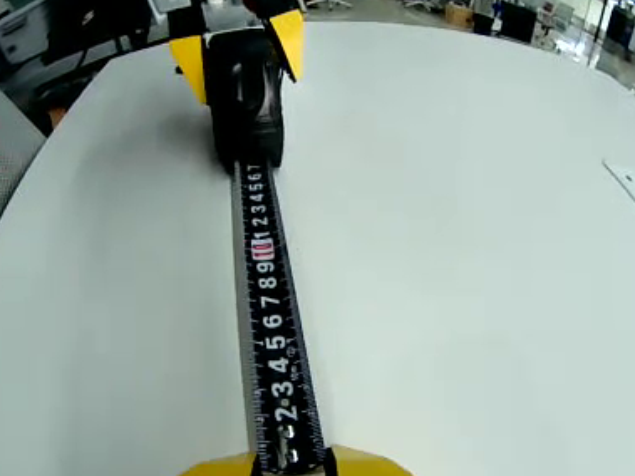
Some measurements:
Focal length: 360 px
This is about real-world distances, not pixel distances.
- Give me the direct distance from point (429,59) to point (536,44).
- About 530.4 cm
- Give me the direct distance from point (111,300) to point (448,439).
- About 17.5 cm
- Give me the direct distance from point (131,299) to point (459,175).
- About 22.5 cm
